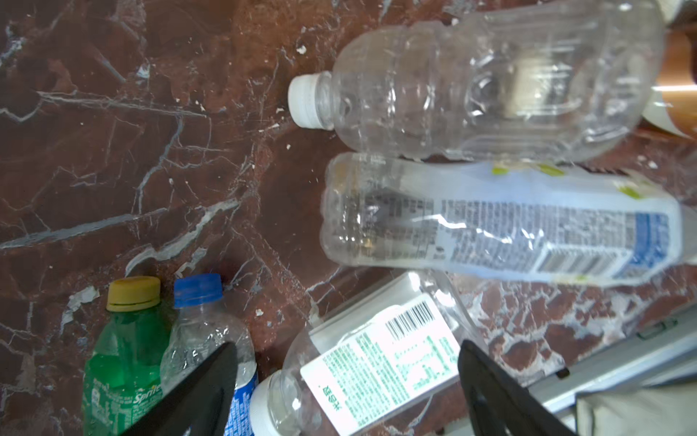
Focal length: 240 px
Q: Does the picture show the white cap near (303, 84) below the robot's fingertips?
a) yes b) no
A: b
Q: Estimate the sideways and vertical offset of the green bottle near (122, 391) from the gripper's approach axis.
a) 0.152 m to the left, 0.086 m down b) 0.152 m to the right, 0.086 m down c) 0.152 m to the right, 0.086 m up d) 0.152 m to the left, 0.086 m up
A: a
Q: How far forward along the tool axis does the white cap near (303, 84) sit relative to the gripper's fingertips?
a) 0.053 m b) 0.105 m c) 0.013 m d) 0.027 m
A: b
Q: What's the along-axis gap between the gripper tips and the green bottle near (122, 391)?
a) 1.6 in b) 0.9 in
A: a
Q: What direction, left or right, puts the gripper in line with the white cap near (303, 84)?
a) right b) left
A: b
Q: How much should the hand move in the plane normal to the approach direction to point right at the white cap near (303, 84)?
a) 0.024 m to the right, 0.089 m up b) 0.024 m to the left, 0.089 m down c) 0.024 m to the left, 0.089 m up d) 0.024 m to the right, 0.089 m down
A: c
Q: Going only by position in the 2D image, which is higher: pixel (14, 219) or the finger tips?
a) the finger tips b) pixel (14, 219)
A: b
